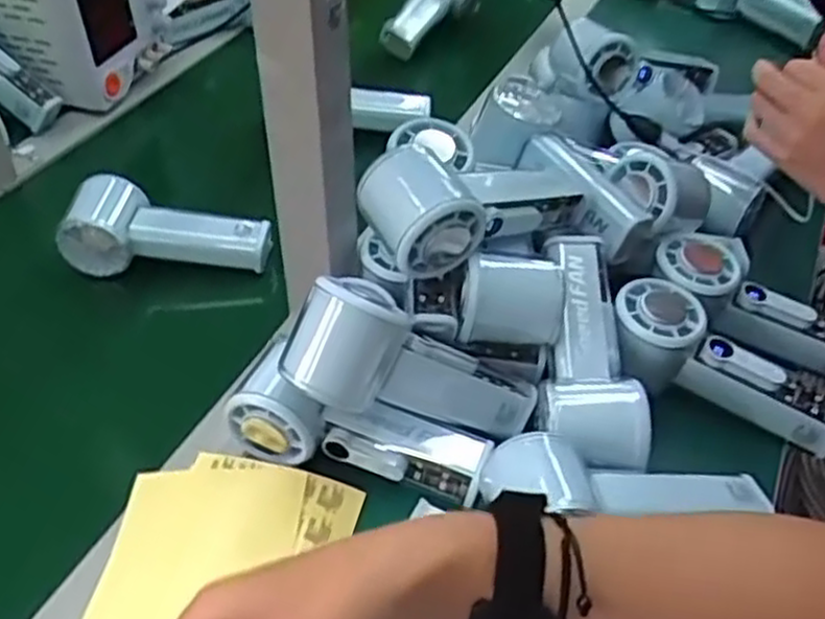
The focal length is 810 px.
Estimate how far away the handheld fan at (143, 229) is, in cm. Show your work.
Opposite edges: (65, 213), (263, 272)
Physical span: about 15.9 cm
Span in pixels = sqrt((263 - 65)^2 + (272 - 213)^2) = 207 px
Distance = focal length * physical span / span in pixels = 810 * 15.9 / 207 = 62.2 cm
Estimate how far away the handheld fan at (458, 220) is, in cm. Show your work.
Opposite edges: (400, 271), (575, 186)
Physical span: about 12.2 cm
Span in pixels = sqrt((575 - 400)^2 + (271 - 186)^2) = 195 px
Distance = focal length * physical span / span in pixels = 810 * 12.2 / 195 = 50.7 cm
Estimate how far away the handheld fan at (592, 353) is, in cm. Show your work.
Opposite edges: (595, 237), (593, 465)
Physical span: about 14.2 cm
Span in pixels = sqrt((595 - 593)^2 + (465 - 237)^2) = 228 px
Distance = focal length * physical span / span in pixels = 810 * 14.2 / 228 = 50.4 cm
